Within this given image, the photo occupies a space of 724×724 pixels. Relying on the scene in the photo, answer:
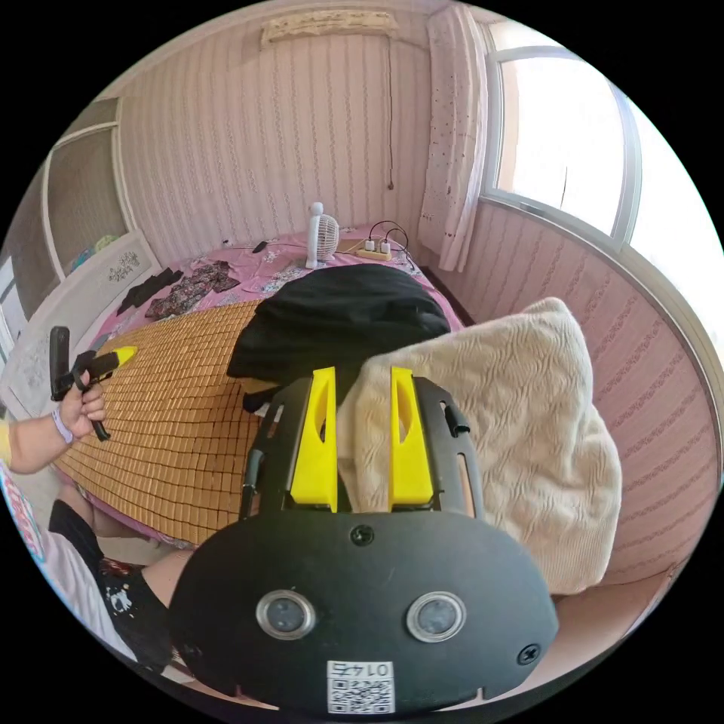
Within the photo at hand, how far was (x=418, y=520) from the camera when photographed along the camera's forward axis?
46 mm
